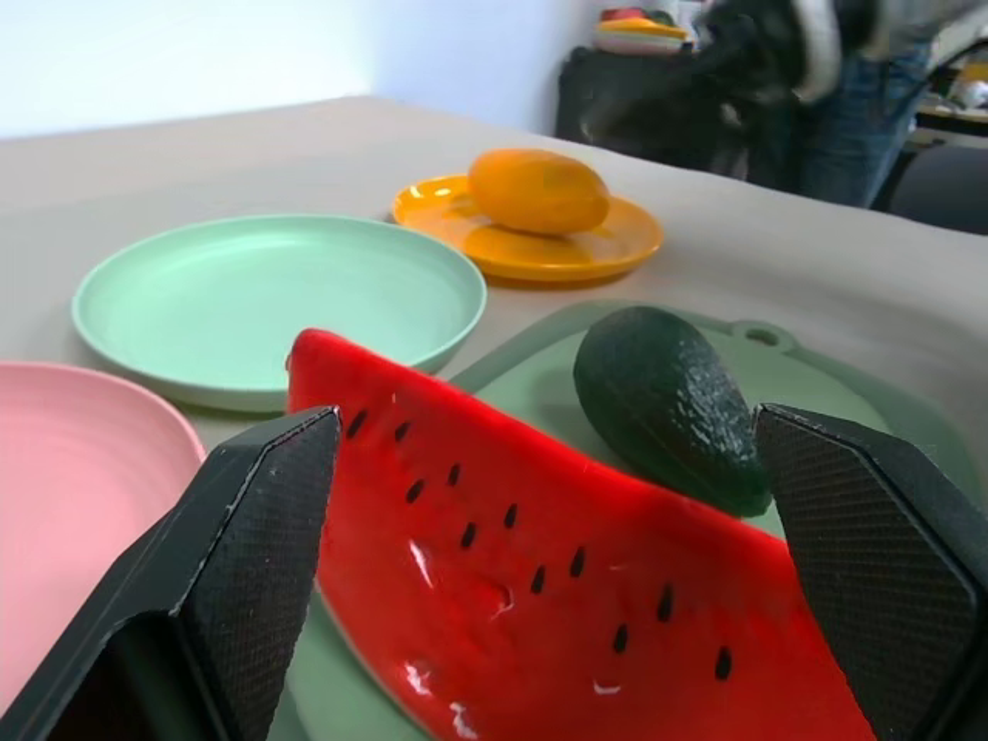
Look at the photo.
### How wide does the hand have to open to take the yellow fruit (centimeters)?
About 5.6 centimeters

